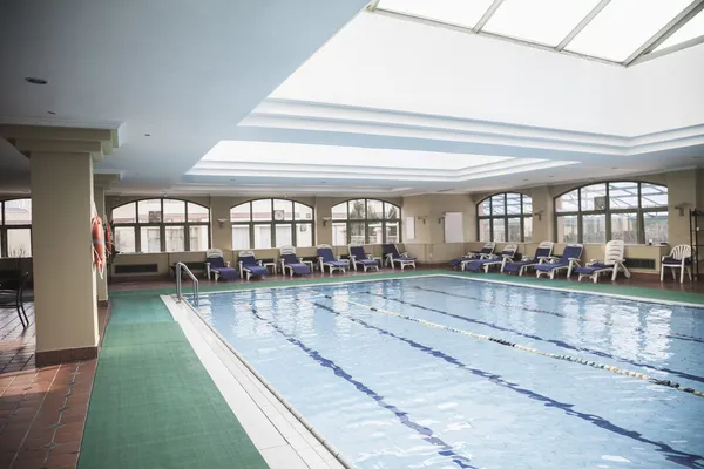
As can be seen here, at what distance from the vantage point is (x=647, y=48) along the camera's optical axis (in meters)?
8.00

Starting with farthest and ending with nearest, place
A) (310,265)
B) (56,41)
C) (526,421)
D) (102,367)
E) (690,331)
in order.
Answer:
(310,265) > (690,331) > (102,367) > (526,421) > (56,41)

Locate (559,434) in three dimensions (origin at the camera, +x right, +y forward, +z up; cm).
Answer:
(162, 384, -157)

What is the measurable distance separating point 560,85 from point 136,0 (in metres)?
7.36

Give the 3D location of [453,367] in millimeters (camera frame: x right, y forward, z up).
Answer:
(1183, 5711, -1552)

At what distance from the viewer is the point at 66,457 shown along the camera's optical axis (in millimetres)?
3299

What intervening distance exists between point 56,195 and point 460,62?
5824 millimetres

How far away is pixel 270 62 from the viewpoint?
3.83 metres

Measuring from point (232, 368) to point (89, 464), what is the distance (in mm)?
2345

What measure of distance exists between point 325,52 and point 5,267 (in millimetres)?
13185

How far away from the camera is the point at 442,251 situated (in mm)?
19234

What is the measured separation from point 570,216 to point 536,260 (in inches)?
78.9

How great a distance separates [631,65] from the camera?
28.8ft

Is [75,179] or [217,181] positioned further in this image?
[217,181]

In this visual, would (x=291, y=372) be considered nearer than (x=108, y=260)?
Yes

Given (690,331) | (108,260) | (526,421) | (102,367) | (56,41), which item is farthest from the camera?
(108,260)

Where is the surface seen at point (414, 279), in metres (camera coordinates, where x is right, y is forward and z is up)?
(1.88, 14.70, -1.36)

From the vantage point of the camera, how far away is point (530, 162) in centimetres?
1206

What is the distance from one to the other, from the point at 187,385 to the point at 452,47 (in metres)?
5.90

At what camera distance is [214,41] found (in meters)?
3.40

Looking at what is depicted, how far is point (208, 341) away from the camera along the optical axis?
688 cm

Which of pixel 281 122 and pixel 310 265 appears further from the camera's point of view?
pixel 310 265

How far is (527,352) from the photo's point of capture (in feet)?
20.6
